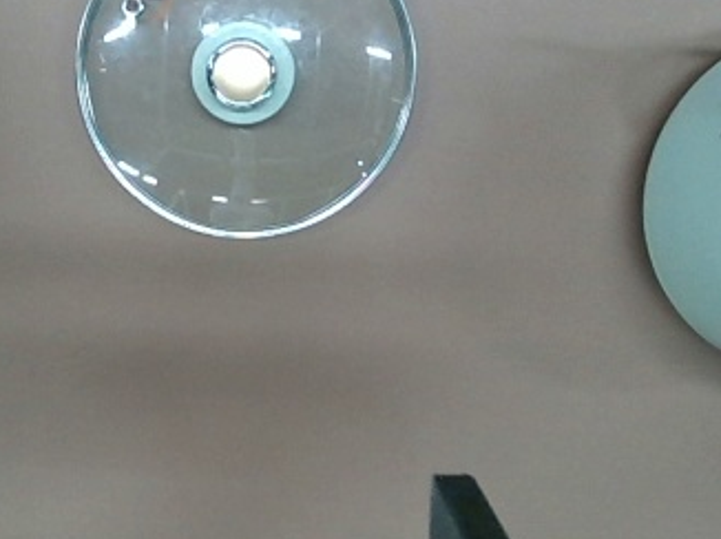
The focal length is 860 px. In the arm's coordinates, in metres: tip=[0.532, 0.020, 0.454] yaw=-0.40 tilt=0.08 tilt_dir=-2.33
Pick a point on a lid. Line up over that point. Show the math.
Lid: at (244, 60)
Going straight down, the gripper lands at: (239, 151)
Gap right in the picture ≈ 0.006 m
Gap up in the picture ≈ 0.066 m
Picture right, in the arm's axes = (cos(yaw), sin(yaw)) = (cos(-0.40), sin(-0.40)) = (0.921, -0.389)
Picture up, in the arm's axes = (-sin(yaw), cos(yaw)) = (0.389, 0.921)
Move = gap right × picture right + gap up × picture up = 0.006 × (0.921, -0.389) + 0.066 × (0.389, 0.921) = (0.031, 0.058) m
New position = tip + move = (0.532, 0.020) + (0.031, 0.058) = (0.563, 0.078) m
Distance to move = √(0.031² + 0.058²) = 0.066 m
Lined up before moving (within 0.02 m)? 0.066 ≥ 0.02, so no
